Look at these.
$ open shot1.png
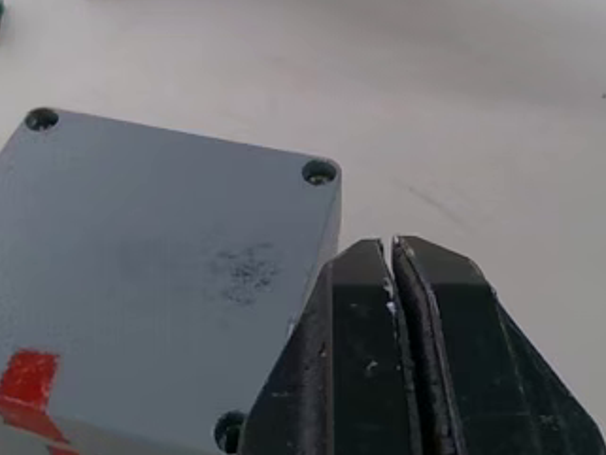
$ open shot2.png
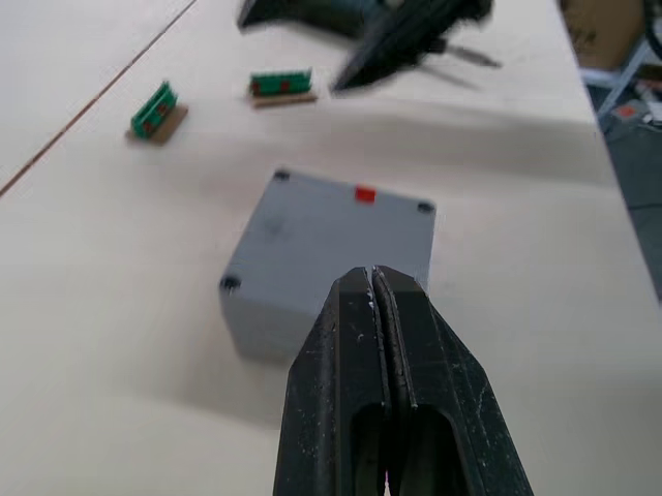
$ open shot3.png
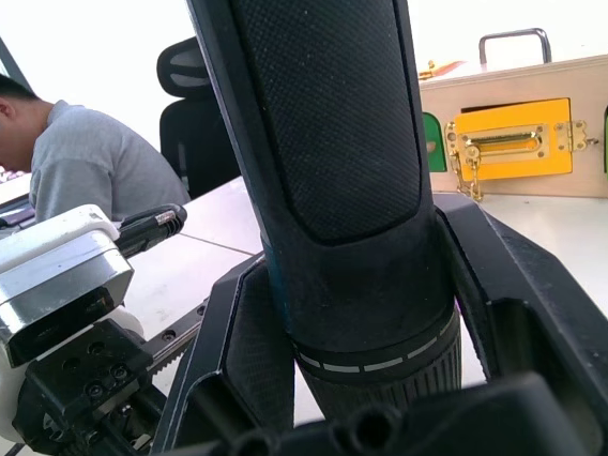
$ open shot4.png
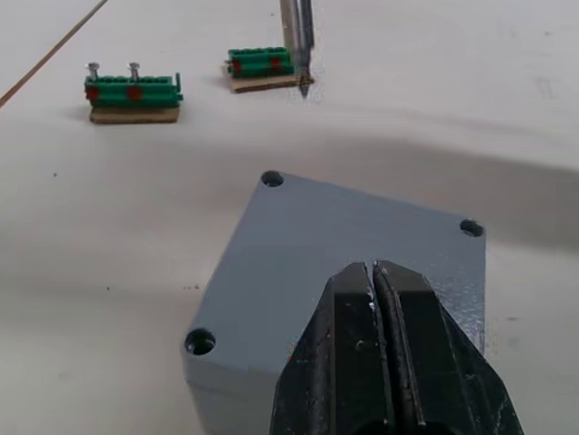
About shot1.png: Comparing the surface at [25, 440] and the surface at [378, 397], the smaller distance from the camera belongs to the surface at [378, 397].
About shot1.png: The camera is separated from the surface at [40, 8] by 0.289m.
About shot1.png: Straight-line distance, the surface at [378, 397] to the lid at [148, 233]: 0.096m.
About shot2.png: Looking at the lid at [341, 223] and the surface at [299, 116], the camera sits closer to the lid at [341, 223].
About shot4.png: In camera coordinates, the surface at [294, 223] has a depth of 0.146m.
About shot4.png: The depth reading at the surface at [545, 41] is 0.372m.
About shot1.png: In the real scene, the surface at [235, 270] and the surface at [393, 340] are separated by 0.078m, point to point.
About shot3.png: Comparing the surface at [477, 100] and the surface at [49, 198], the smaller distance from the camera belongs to the surface at [477, 100].
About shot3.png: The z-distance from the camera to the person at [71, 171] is 0.888m.
